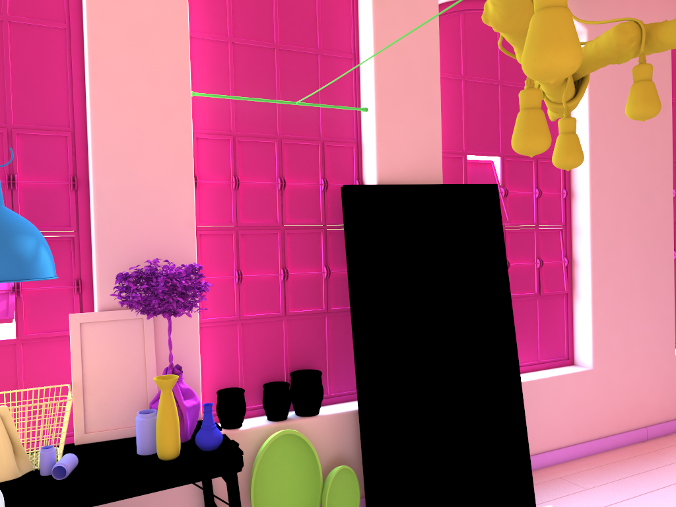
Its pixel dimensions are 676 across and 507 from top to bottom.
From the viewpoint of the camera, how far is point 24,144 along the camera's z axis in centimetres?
319

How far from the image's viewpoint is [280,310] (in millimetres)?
3867

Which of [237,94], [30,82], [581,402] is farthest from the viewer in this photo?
[581,402]

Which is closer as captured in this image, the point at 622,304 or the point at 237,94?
the point at 237,94

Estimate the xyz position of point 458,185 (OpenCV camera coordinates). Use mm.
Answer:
(834, -515, 4051)

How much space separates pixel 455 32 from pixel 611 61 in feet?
8.98

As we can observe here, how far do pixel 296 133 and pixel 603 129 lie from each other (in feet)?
8.90

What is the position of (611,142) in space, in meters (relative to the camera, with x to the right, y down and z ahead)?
(2.32, -1.00, 4.97)

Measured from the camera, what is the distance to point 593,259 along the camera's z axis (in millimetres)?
4890

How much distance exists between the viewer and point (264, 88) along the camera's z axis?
12.5 ft

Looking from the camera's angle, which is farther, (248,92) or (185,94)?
(248,92)

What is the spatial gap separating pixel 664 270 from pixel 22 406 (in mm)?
5157

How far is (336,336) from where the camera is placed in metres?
4.06

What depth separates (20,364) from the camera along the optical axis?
10.5 ft

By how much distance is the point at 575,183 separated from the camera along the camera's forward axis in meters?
5.00

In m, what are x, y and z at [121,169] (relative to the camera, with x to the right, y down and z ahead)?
(-1.19, -0.50, 3.21)

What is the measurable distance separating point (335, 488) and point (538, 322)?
229 cm

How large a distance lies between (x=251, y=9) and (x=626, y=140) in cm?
336

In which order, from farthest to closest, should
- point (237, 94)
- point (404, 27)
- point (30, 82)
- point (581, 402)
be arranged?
point (581, 402) > point (404, 27) > point (237, 94) > point (30, 82)

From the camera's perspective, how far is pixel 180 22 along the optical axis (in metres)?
3.35

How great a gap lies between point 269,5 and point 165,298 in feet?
6.96

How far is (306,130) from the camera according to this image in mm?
3946

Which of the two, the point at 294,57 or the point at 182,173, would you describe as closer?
the point at 182,173
